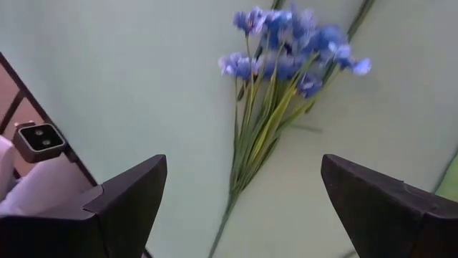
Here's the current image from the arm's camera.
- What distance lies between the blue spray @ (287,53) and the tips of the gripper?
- That's about 12.8 centimetres.
